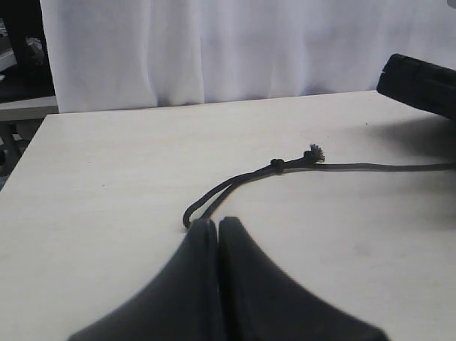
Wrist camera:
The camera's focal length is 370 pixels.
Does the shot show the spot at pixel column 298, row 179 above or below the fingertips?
The spot at pixel column 298, row 179 appears above the fingertips in the shot.
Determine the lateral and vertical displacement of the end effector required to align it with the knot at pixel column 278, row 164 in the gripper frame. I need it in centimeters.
To line the gripper up with the knot at pixel column 278, row 164 in its own frame, it should move 8.3 centimeters right and 10.1 centimeters down.
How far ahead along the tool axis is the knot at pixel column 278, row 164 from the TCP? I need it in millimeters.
Along the tool axis, the knot at pixel column 278, row 164 sits beyond the tool tip by 356 millimeters.
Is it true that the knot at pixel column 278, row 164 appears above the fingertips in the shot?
Yes.
